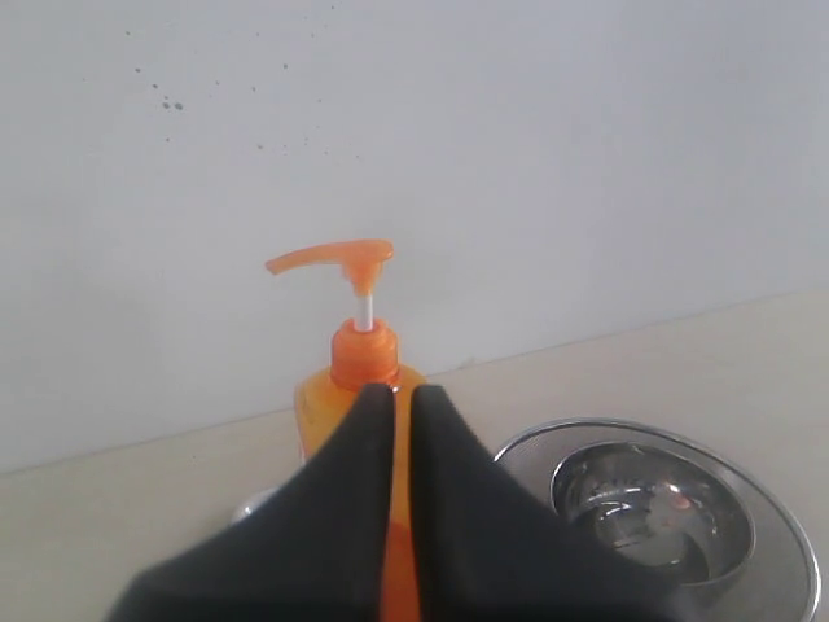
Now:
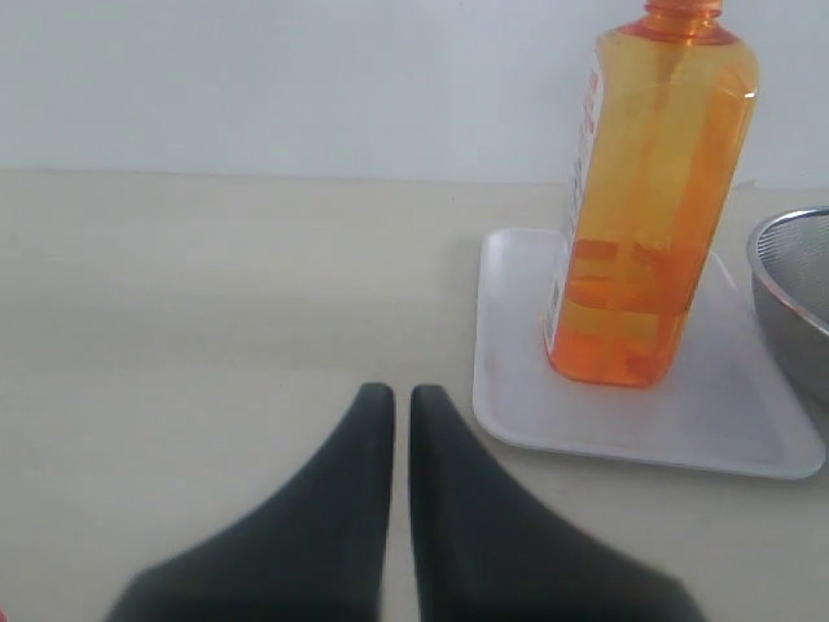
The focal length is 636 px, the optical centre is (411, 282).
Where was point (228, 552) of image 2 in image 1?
on the gripper
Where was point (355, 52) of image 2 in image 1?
[51, 343]
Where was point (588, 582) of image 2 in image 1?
on the gripper
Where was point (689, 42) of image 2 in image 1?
hidden
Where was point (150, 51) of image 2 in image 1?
out of view
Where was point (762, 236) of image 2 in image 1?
hidden
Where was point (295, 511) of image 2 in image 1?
on the gripper
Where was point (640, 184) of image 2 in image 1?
hidden
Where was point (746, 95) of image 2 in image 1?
hidden
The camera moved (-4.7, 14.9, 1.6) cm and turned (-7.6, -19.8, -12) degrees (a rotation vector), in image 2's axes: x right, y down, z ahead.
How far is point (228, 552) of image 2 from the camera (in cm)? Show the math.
Same point in image 1: it moves with the camera, so can't triangulate
Depth ~ 6.2 cm
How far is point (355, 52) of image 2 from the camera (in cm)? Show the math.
Same point in image 1: (51, 343)
Lens distortion: small
With the camera's turn undone = (51, 343) rotated by (7.6, 19.8, 12) degrees = (305, 210)
Shift in y = 210 - 52 = 158 px
Pixels from centre = 210 - 282 = -72 px
Depth = (focal length * move down - pixels from centre * move ahead) / shift = (636 * 14.9 - (-72) * 1.6) / 158 = (9476.4 - (-115.2)) / 158 = 9591.6 / 158 = 60.7 cm
